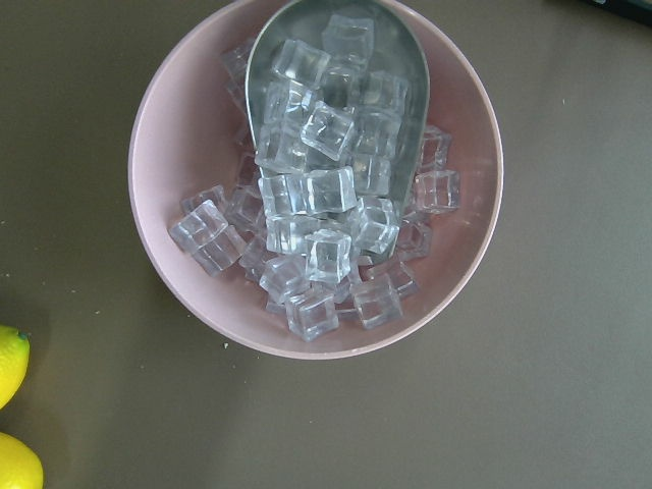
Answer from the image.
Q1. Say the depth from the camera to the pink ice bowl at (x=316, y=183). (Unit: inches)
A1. 10.1

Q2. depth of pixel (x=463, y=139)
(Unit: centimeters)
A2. 27.9

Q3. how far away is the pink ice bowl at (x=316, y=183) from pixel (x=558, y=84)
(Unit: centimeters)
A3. 21.3

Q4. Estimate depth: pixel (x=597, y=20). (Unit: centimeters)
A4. 34.4

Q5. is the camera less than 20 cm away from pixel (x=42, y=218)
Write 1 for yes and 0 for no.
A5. 0

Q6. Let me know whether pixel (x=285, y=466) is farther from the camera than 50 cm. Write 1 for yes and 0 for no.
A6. 0

